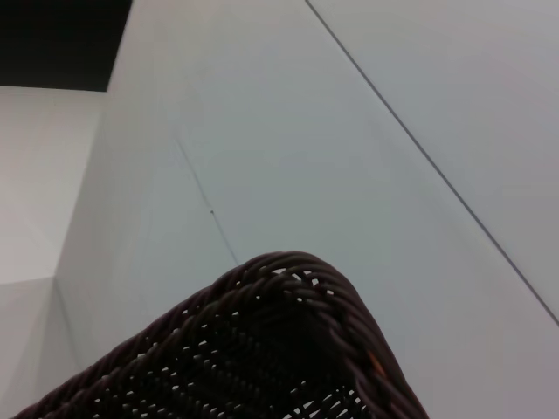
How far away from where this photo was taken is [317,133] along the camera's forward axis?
65.2 centimetres

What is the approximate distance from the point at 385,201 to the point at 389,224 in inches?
1.02

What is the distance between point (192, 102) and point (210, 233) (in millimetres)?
226

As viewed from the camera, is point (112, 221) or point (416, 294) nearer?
point (416, 294)

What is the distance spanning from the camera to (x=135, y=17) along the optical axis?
1081mm

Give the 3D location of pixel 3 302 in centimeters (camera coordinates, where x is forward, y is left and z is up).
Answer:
(126.1, 66.5, -21.7)

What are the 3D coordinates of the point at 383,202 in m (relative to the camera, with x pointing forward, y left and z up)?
(0.572, -0.106, 0.009)

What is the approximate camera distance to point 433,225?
1.719 feet

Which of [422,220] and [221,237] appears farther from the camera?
[221,237]

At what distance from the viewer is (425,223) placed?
1.742ft

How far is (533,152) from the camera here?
1.493 ft

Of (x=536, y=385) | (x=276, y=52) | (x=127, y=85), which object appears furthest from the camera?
(x=127, y=85)

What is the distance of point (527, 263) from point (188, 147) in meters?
0.590

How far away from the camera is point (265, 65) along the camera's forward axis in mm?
736

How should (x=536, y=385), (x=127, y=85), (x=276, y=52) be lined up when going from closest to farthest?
(x=536, y=385) → (x=276, y=52) → (x=127, y=85)

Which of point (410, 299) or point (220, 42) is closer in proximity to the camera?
point (410, 299)

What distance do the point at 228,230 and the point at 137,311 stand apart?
0.335m

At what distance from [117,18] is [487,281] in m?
1.729

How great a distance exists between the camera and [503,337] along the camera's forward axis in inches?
18.45

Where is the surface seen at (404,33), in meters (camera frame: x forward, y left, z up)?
(0.562, -0.126, 0.187)

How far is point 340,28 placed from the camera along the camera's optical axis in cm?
63.3

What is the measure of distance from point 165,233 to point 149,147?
178 millimetres

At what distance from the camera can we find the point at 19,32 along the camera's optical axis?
177.3cm
